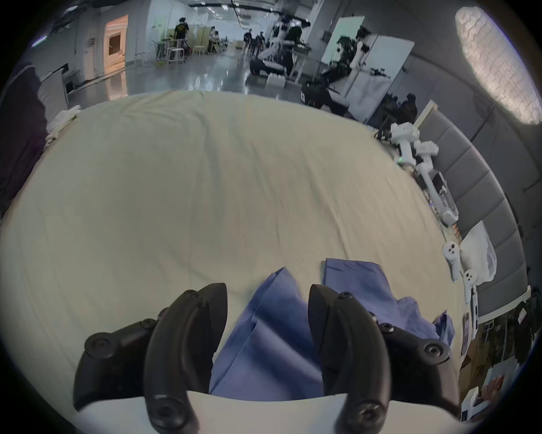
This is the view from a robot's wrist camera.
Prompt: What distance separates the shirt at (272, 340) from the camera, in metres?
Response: about 0.123 m

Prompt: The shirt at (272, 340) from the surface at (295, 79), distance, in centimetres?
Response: about 374.1 cm

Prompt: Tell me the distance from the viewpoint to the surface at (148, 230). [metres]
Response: about 0.167 m

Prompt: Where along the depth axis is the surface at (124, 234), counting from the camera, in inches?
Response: about 6.0 in

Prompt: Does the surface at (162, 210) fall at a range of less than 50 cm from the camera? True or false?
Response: true

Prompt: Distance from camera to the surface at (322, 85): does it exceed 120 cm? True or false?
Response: true

